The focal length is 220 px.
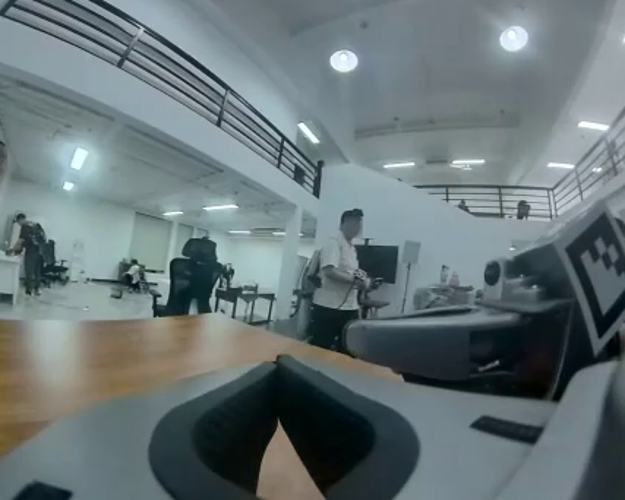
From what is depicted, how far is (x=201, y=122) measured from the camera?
217.5 cm

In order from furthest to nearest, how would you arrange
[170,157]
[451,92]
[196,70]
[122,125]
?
[451,92]
[170,157]
[196,70]
[122,125]

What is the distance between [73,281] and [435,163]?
1158.6 centimetres

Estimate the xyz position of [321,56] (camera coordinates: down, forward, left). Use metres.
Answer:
(-4.070, 3.823, -0.338)

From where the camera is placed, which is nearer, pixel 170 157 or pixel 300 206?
pixel 170 157

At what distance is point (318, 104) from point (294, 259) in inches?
154.19

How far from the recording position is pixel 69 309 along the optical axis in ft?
6.929

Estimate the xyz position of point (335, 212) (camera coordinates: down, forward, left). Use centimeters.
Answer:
(-79.9, 474.0, -50.9)

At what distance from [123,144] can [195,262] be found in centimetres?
234.3

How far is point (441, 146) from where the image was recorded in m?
6.584

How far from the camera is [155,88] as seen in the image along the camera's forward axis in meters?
1.614

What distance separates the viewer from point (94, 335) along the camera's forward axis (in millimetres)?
421

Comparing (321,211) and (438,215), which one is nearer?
(438,215)

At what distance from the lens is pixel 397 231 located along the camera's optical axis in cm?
410.1

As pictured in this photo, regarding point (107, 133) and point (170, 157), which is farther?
point (170, 157)

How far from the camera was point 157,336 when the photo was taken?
56.0 centimetres

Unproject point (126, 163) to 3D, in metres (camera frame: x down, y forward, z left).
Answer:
(-1.477, 2.701, 2.984)

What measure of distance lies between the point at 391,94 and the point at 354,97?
0.923 metres

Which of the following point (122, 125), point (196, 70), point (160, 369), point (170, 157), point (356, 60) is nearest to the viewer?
point (160, 369)

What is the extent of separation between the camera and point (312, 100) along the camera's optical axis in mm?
4730

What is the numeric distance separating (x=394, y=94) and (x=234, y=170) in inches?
185.96

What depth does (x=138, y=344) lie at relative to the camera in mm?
474

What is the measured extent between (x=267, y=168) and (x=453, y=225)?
334.2cm
